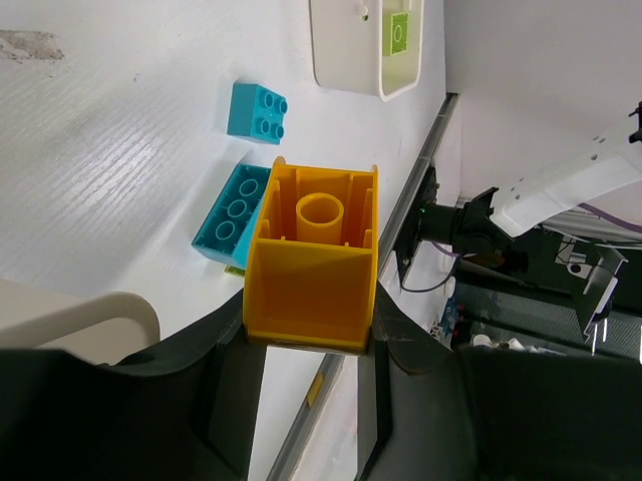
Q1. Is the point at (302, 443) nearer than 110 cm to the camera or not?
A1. Yes.

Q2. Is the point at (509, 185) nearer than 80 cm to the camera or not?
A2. Yes.

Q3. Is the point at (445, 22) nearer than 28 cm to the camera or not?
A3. No.

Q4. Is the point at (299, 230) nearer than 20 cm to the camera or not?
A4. Yes.

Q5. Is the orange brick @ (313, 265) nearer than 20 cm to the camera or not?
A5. Yes.

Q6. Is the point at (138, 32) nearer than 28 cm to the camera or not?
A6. Yes.

